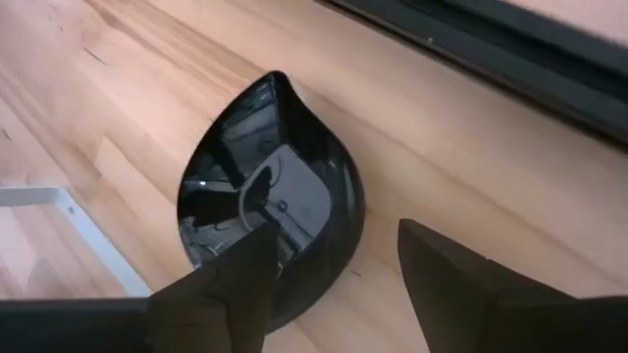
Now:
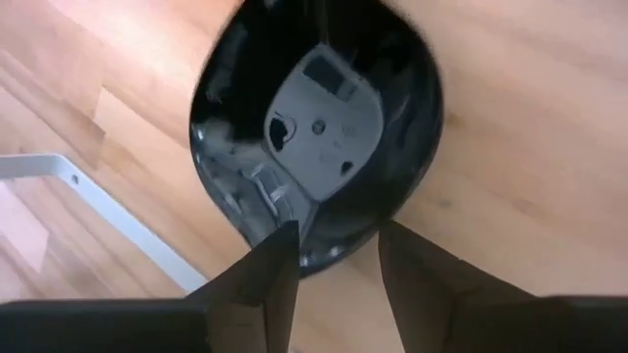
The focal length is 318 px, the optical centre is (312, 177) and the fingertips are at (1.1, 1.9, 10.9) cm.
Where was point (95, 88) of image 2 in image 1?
[99, 136]
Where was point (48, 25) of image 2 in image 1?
[67, 78]
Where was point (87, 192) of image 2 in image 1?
[80, 223]
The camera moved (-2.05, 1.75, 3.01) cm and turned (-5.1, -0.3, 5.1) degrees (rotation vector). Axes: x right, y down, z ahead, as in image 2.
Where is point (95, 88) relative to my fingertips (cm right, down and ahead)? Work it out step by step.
Same point in image 1: (99, 136)
Lens distortion: small
Without the rotation = (99, 136) rotated by (5.1, 0.3, -5.1) degrees = (95, 126)
Disparity in y = 126 − 88 = 38 px
Pixels from centre = 126 − 177 = -51 px
Depth = (focal length × move down − pixels from centre × move ahead) ÷ disparity = (318 × 1.75 − (-51) × 3.01) ÷ 38 = (556.5 − (-153.51)) ÷ 38 = 710.01 ÷ 38 = 18.7 cm
Right of the camera ≈ -12.9 cm
Down from the camera ≈ -5.3 cm
From the fingertips = (right, down, depth) − fingertips = (-12.9, -5.3, 18.7) − (1.1, 1.9, 10.9) = (-14.0, -7.2, 7.8) cm
If I closed now, would that point be between the fingertips? no
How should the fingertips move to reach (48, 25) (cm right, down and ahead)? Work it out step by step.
Same point in image 1: (67, 78)
Lens distortion: small
Without the rotation = (67, 78) rotated by (5.1, 0.3, -5.1) degrees = (53, 70)
Disparity in y = 70 − 25 = 45 px
Pixels from centre = 70 − 177 = -107 px
Depth = (focal length × move down − pixels from centre × move ahead) ÷ disparity = (318 × 1.75 − (-107) × 3.01) ÷ 45 = (556.5 − (-322.07)) ÷ 45 = 878.57 ÷ 45 = 19.5 cm
Right of the camera ≈ -16.3 cm
Down from the camera ≈ -9.5 cm
From the fingertips = (right, down, depth) − fingertips = (-16.3, -9.5, 19.5) − (1.1, 1.9, 10.9) = (-17.4, -11.4, 8.6) cm
If I closed now, would that point be between the fingertips? no
